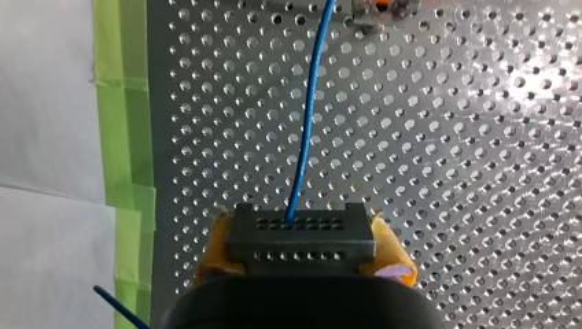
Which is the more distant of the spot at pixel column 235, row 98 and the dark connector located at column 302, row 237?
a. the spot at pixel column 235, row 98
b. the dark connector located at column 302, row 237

a

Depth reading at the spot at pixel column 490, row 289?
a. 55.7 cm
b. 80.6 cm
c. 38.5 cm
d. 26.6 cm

c

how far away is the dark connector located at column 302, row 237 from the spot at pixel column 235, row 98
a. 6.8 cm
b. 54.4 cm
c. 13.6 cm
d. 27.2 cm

d

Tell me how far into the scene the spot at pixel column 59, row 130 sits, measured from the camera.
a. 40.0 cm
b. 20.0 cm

a

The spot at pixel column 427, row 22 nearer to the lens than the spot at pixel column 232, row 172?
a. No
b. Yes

b

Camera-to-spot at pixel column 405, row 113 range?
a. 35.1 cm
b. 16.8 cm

a

